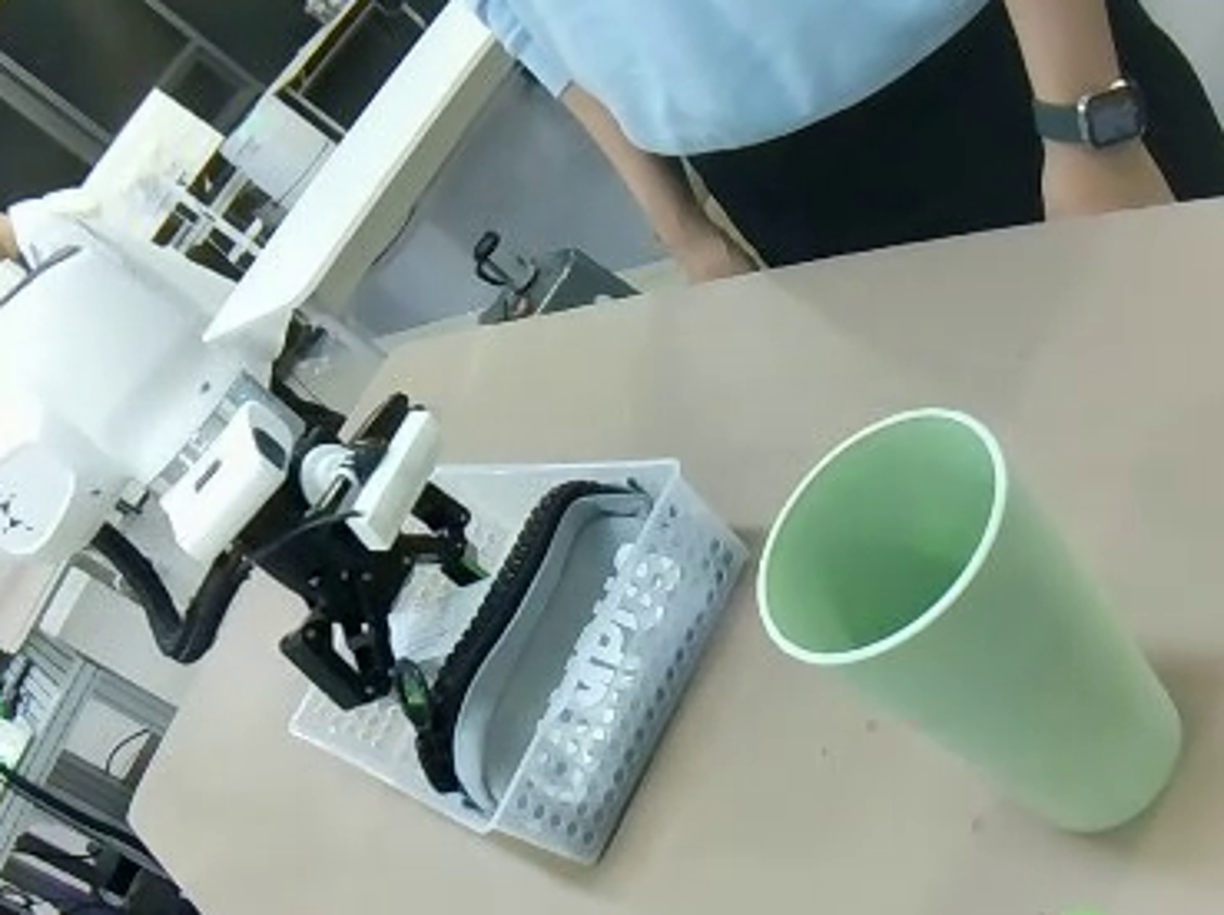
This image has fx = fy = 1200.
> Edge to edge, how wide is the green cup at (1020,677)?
Close to 7.0cm.
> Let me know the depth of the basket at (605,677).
I'd say 58.4cm.
